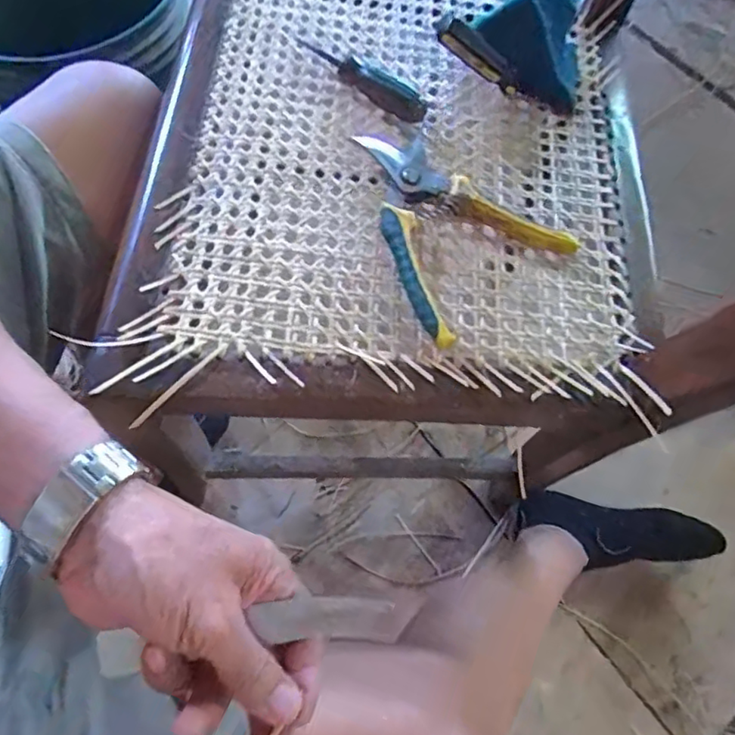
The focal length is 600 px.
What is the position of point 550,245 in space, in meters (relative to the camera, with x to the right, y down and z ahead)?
(0.140, -0.093, 0.455)

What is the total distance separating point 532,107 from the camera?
0.512m

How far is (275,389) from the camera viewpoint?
0.398 meters

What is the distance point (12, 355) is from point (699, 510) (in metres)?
0.846

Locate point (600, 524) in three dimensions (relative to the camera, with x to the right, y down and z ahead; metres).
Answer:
(0.297, 0.200, 0.761)

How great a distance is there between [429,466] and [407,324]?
0.293m

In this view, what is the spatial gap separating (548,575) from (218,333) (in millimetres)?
440

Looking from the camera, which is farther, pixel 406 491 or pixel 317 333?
pixel 406 491

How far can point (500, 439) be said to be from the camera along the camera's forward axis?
0.860 m

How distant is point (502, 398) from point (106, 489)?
257 millimetres

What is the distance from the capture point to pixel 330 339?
0.417 m

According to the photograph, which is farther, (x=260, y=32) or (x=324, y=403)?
(x=260, y=32)

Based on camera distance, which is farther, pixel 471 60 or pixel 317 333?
pixel 471 60

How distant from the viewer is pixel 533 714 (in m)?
0.722

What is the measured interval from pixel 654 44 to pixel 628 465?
0.852 m

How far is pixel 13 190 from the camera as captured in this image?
0.485 m

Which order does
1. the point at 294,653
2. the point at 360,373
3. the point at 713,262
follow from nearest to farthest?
the point at 294,653, the point at 360,373, the point at 713,262

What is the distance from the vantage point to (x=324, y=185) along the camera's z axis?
1.536 ft

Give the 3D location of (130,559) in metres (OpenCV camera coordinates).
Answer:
(-0.101, 0.082, 0.254)

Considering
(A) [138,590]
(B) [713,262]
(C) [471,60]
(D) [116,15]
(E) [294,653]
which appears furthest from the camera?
(B) [713,262]

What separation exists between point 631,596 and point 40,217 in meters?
0.792

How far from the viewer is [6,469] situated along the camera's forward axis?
10.79 inches

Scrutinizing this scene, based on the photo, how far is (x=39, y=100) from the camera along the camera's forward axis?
517mm
